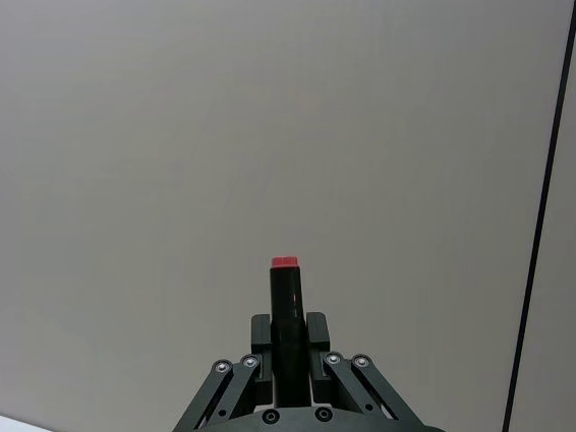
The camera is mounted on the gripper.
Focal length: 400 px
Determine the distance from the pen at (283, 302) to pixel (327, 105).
8.0 inches
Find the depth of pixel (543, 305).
11.6 inches
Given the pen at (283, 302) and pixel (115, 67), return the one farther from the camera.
pixel (115, 67)
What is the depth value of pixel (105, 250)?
15.0 inches
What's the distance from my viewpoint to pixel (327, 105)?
12.4 inches
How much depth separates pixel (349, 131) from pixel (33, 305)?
3.8 inches
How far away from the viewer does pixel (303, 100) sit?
12.5 inches
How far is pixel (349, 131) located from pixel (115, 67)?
8.6 inches
